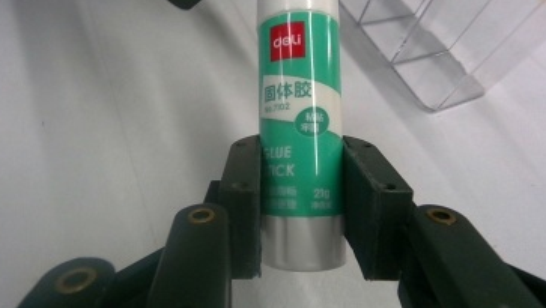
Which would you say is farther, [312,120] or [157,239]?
[157,239]

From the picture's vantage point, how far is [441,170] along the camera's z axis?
7.26 inches

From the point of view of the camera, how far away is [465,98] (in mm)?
208

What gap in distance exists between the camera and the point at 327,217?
0.086 m

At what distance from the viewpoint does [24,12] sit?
0.188 meters

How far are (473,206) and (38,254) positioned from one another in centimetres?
20.7

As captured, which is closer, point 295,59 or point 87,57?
point 295,59

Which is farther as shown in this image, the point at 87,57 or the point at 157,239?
the point at 87,57

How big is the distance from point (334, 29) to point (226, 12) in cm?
15.4

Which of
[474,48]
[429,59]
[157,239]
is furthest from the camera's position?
[429,59]

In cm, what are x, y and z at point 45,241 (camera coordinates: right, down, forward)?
(-9.3, 3.6, 13.3)

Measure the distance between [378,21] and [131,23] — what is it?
6.46 inches

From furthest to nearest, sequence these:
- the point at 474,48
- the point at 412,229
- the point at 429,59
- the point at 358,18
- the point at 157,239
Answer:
1. the point at 358,18
2. the point at 429,59
3. the point at 474,48
4. the point at 157,239
5. the point at 412,229

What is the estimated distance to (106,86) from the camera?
6.85 inches

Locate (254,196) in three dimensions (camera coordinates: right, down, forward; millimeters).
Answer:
(-4, 9, 69)

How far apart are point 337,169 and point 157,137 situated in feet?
0.352

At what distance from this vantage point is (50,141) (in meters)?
0.153

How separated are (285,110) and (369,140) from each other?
11.6 centimetres

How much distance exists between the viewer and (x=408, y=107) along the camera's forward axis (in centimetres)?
20.5

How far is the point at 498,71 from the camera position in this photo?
192 mm

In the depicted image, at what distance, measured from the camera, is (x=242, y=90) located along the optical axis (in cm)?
18.9

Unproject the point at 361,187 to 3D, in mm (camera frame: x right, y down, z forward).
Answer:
(21, 8, 80)

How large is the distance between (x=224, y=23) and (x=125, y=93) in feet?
0.273
